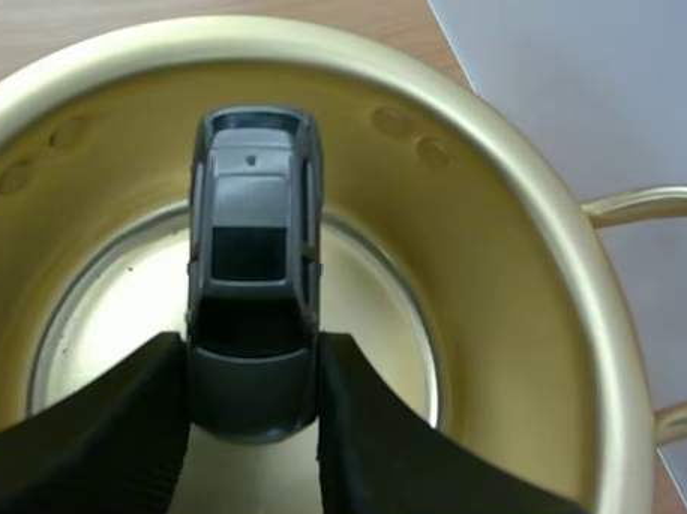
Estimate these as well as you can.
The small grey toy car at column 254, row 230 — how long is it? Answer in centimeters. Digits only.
6.5

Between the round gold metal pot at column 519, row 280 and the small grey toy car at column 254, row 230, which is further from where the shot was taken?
round gold metal pot

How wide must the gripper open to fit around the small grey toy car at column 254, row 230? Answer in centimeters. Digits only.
2.4

